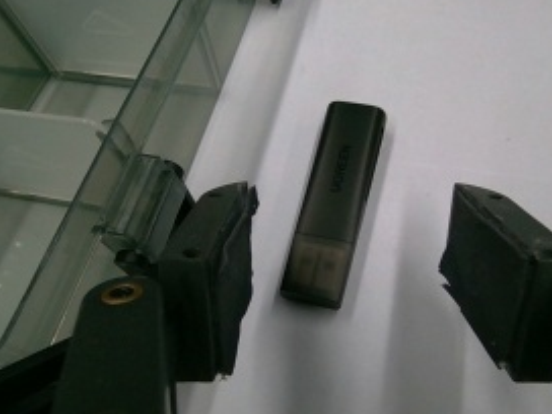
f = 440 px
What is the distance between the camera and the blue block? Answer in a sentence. This photo doesn't show any blue block.
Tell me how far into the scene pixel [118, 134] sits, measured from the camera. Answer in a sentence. The scene depth at pixel [118, 134] is 9.9 cm.
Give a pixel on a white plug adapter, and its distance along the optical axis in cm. No white plug adapter in view, so I can't say.
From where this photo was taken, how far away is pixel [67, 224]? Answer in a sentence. Looking through the camera, pixel [67, 224] is about 8.9 cm away.
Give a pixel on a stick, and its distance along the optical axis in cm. [333, 203], 12.0 cm
